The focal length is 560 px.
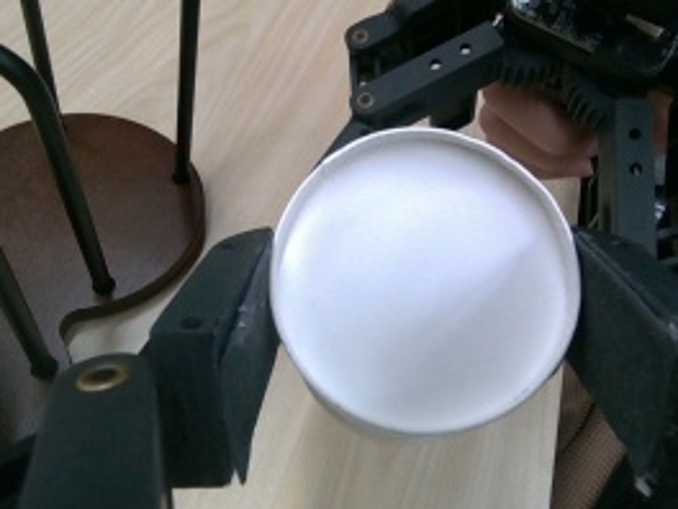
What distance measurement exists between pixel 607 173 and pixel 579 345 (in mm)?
73

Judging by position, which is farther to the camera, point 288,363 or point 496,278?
point 288,363

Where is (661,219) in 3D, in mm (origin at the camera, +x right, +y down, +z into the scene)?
(88, -9, 147)

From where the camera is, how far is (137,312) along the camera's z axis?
0.780 ft

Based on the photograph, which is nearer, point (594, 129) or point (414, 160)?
point (414, 160)

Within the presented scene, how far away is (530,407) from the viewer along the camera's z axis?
251 mm

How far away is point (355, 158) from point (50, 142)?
105mm

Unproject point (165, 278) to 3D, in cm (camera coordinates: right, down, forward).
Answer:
(-7.3, 1.0, 24.2)

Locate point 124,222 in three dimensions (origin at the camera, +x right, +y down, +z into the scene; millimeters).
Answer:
(-93, -14, 248)

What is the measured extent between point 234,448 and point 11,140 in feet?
0.782

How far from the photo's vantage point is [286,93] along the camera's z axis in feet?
1.079

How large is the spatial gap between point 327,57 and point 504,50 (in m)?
0.212

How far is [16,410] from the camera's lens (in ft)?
0.653

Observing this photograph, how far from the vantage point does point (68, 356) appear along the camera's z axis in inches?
8.43

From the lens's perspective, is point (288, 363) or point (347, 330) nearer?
point (347, 330)

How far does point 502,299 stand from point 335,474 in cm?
15.5

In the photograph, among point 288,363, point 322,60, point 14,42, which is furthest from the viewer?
point 322,60

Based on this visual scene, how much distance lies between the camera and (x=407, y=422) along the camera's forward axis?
0.275 feet

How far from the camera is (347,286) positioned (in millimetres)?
89

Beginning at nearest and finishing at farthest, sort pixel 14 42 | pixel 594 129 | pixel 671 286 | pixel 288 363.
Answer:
pixel 671 286, pixel 594 129, pixel 288 363, pixel 14 42

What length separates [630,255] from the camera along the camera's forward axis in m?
0.086

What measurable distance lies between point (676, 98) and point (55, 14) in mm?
326

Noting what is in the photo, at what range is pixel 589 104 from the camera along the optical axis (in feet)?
0.509
